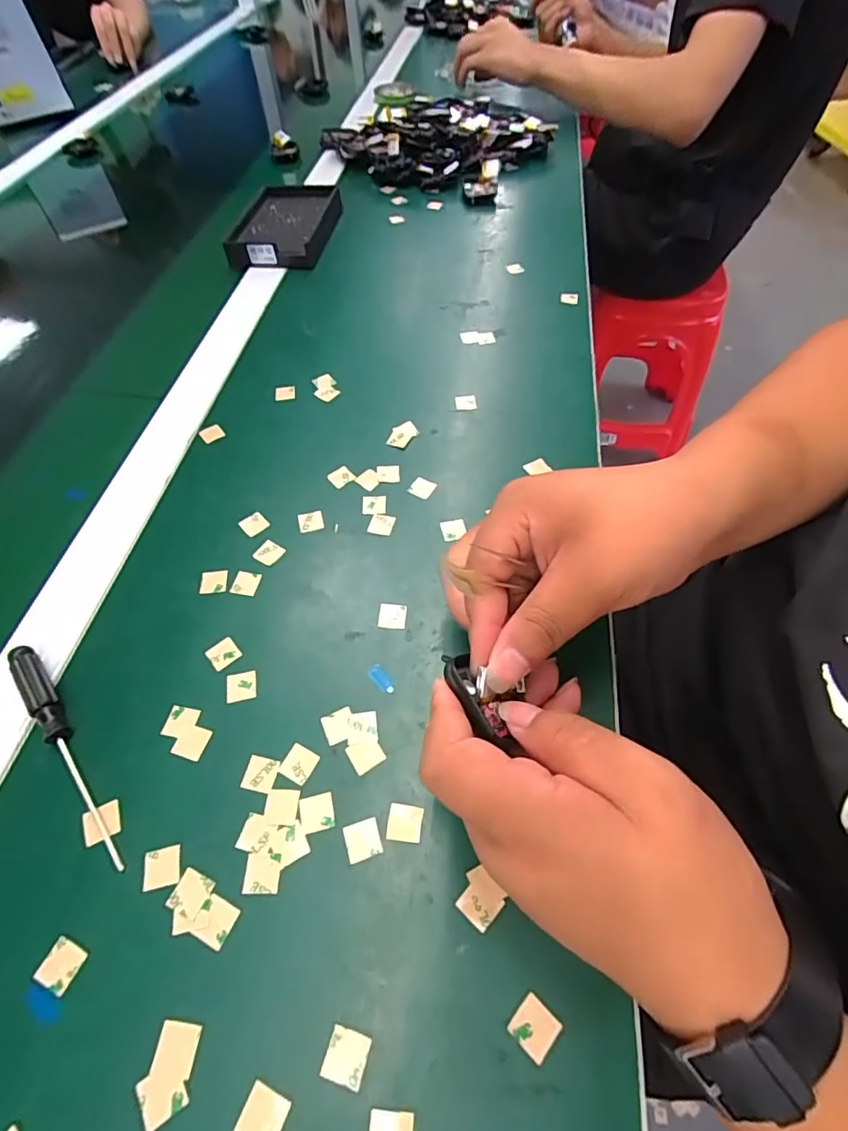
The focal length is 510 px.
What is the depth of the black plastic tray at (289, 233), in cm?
54.4
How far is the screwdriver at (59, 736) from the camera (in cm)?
25.1
